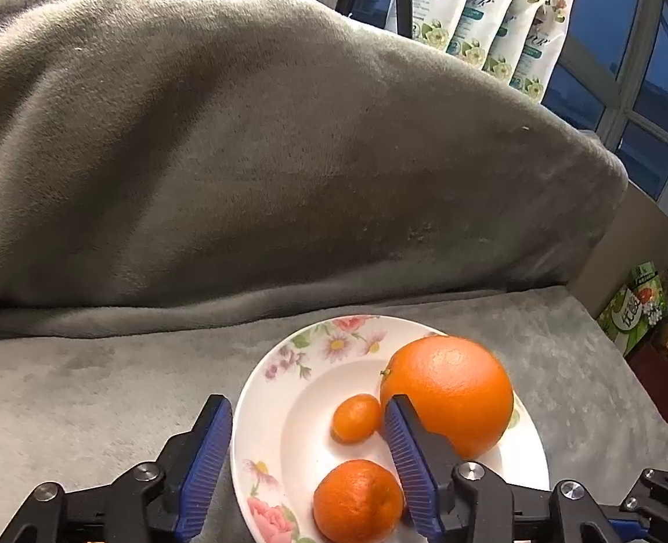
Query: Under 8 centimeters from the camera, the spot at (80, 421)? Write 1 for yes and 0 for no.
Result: 0
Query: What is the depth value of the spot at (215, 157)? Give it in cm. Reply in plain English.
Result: It's about 16.6 centimeters away.
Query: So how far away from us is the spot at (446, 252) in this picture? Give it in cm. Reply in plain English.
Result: Maybe 29.2 centimeters.
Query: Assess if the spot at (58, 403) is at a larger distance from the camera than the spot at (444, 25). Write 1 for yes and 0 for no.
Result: 0
